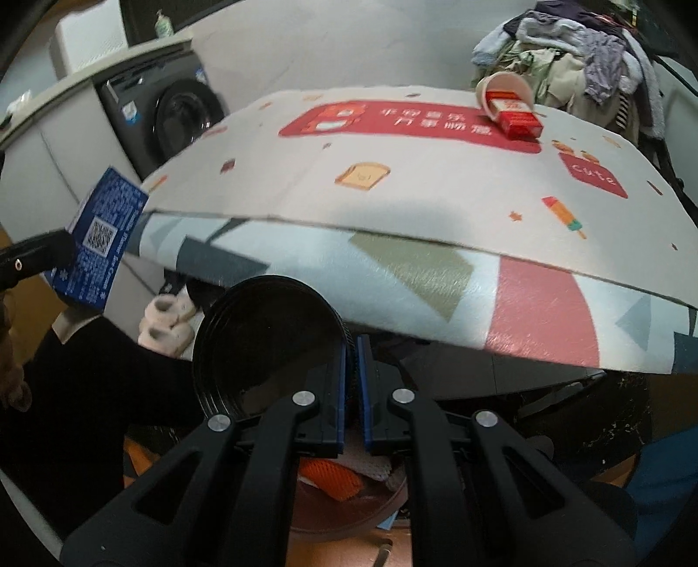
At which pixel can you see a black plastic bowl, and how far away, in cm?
(261, 344), 13.7 cm

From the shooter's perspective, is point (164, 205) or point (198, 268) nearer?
point (198, 268)

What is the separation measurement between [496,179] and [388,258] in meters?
0.139

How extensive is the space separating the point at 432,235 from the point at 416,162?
107 mm

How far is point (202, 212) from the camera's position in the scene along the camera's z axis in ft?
0.828

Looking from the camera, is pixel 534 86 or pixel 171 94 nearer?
pixel 534 86

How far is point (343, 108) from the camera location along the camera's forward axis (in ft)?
1.315

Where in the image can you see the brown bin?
(350,514)

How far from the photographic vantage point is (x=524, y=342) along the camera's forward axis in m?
0.129

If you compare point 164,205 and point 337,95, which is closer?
point 164,205

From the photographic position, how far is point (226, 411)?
0.124 metres

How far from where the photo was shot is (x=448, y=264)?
0.162 metres

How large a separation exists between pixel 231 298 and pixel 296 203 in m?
0.118

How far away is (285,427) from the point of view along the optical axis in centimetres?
6.3

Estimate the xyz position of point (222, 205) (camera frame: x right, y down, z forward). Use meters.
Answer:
(-0.133, -0.078, 0.252)

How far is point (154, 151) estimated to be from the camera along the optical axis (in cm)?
73.9

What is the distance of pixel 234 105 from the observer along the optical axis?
3.594 ft

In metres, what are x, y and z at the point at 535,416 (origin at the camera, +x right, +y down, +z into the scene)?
(0.455, 0.336, 0.477)

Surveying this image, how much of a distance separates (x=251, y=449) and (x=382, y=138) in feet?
1.058
